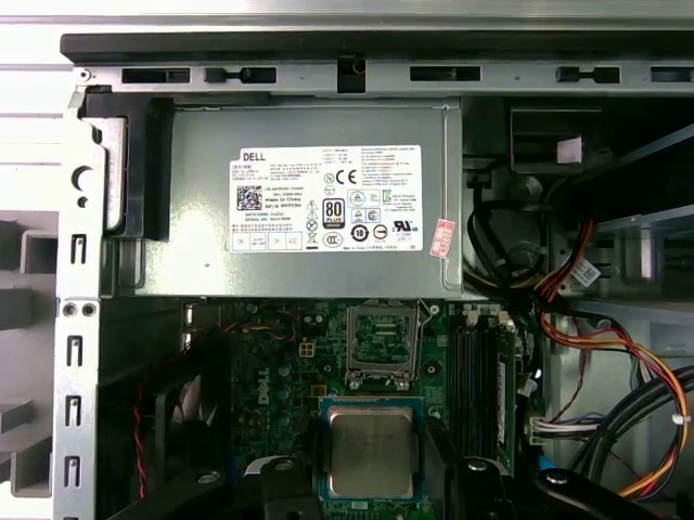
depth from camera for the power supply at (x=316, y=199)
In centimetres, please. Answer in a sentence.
Seen from the camera, the power supply at (x=316, y=199) lies at a depth of 17.3 cm.

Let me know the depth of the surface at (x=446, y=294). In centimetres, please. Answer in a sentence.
Seen from the camera, the surface at (x=446, y=294) lies at a depth of 17.0 cm.

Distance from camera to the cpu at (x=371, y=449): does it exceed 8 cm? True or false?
True.

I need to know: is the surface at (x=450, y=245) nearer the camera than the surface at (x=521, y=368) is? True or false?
True.

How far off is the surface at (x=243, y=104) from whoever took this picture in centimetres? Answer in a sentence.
The surface at (x=243, y=104) sits 17.3 cm from the camera.

